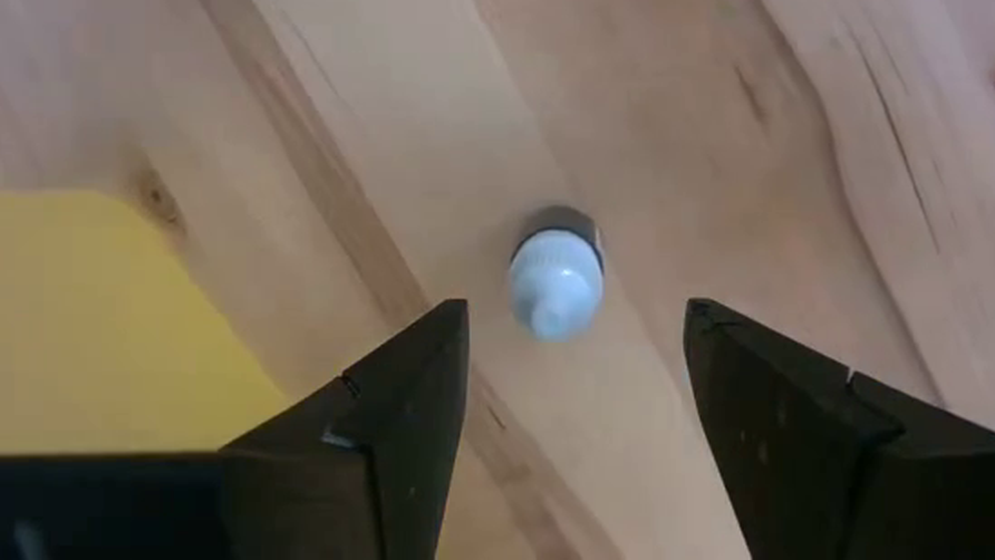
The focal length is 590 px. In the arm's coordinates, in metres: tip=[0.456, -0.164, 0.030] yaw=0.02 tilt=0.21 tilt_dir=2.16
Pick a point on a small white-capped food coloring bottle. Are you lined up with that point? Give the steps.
Small white-capped food coloring bottle: pixel (555, 276)
Going straight down, the gripper lands at: (595, 284)
Gap right in the image ≈ -0.006 m
Gap up in the image ≈ 0.013 m
Image right, in the arm's axes = (cos(yaw), sin(yaw)) = (cos(0.02), sin(0.02)) = (1.000, 0.020)
Image up, in the arm's axes = (-sin(yaw), cos(yaw)) = (-0.020, 1.000)
Move = gap right × image right + gap up × image up = -0.006 × (1.000, 0.020) + 0.013 × (-0.020, 1.000) = (-0.006, 0.013) m
Goal = tip + move = (0.456, -0.164) + (-0.006, 0.013) = (0.450, -0.151) m
Distance to move = √((-0.006)² + 0.013²) = 0.014 m
Lined up (within 0.02 m)? 0.014 < 0.02, so yes
